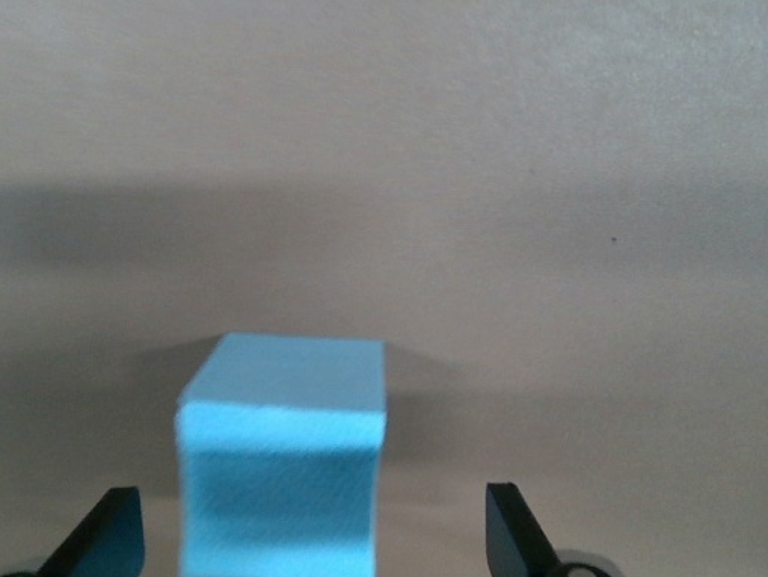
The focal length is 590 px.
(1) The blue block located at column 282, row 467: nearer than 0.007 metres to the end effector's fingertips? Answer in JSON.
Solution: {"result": false}
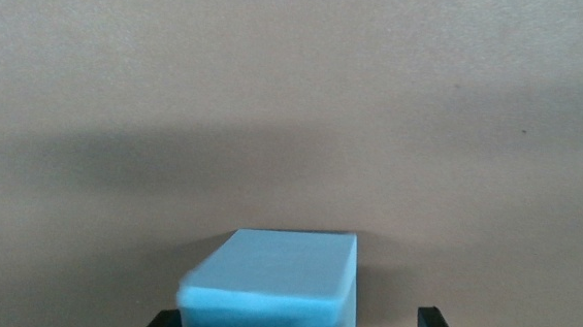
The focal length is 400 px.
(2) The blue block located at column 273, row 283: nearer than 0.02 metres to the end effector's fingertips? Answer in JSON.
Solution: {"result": false}
